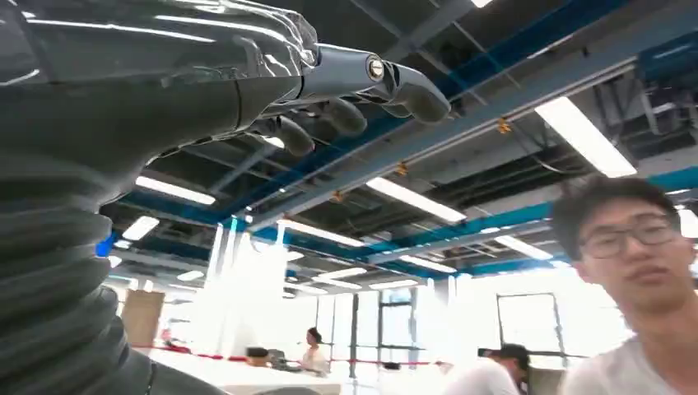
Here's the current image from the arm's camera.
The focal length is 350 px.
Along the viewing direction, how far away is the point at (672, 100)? 143 cm.
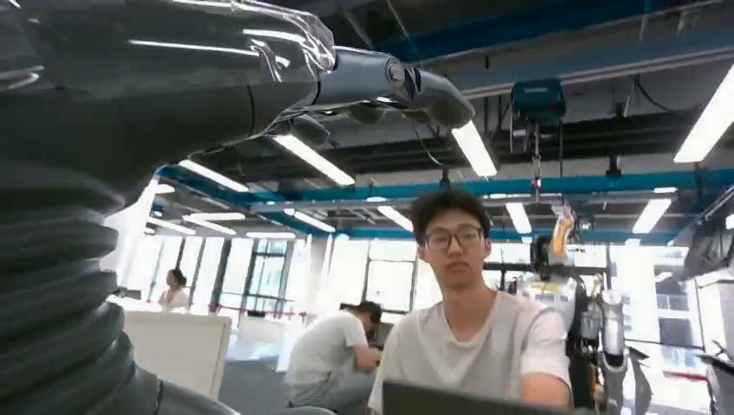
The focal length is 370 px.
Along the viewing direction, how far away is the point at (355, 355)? 213 cm.
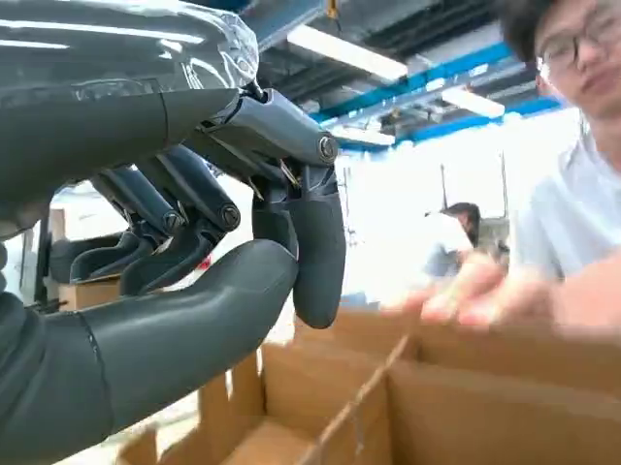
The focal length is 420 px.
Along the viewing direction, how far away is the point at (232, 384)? 25 cm.
